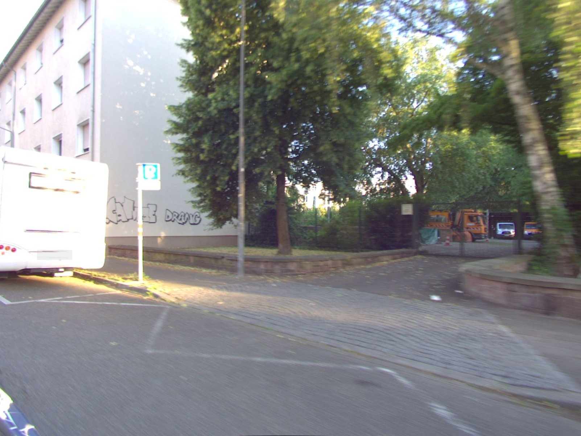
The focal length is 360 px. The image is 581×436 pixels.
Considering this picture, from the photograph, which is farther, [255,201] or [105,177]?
[255,201]

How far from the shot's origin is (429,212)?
640 inches

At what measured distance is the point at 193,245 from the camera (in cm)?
1931

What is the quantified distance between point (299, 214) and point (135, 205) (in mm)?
8223

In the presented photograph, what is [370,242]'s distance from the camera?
16522 mm

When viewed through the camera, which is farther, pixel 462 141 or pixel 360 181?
pixel 462 141

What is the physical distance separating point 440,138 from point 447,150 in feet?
7.48

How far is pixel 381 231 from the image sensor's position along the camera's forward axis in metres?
16.1

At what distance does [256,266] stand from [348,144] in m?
5.49

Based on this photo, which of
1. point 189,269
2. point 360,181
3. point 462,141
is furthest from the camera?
point 462,141

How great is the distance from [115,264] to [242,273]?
5933 mm

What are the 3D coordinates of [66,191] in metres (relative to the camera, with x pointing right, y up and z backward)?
(-5.57, 0.64, -8.94)

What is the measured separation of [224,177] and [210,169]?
0.62 metres

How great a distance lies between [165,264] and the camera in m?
12.8

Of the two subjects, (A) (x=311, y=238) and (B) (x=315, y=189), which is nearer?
(B) (x=315, y=189)

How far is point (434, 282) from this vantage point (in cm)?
830

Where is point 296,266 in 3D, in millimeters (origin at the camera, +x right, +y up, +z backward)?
(163, -1258, -9763)

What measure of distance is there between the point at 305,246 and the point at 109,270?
10007mm

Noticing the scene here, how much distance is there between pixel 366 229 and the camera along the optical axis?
55.0 feet

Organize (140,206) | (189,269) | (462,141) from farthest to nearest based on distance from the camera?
1. (462,141)
2. (140,206)
3. (189,269)

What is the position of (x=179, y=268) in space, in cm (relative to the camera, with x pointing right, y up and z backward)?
(-352, -157, -1147)

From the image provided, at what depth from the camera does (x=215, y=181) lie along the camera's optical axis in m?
12.2

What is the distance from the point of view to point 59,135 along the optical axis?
19618 mm
